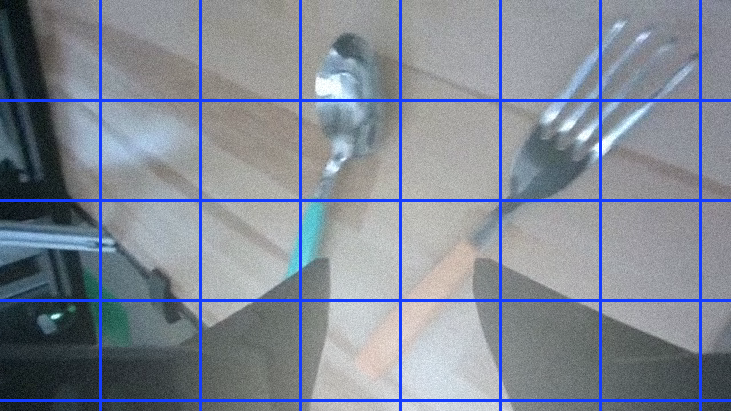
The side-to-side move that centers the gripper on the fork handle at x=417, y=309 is 15 millimeters to the right.
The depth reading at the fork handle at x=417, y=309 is 184 millimeters.
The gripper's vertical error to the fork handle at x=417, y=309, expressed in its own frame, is 56 millimeters down.
